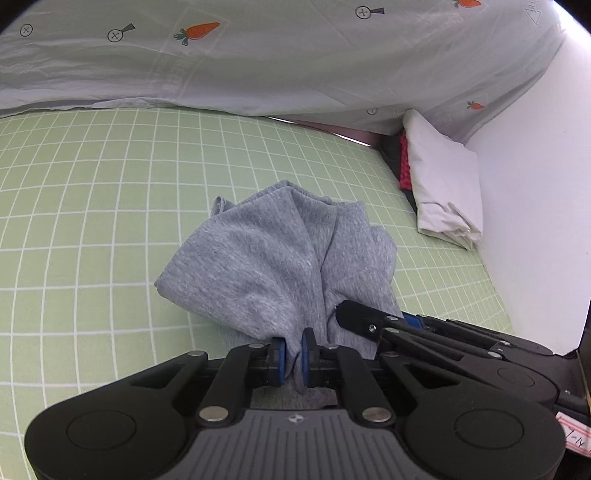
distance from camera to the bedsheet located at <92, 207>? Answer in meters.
Its depth is about 0.245 m.

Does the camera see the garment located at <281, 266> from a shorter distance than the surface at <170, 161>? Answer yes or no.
Yes.

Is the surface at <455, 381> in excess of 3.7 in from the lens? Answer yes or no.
No.

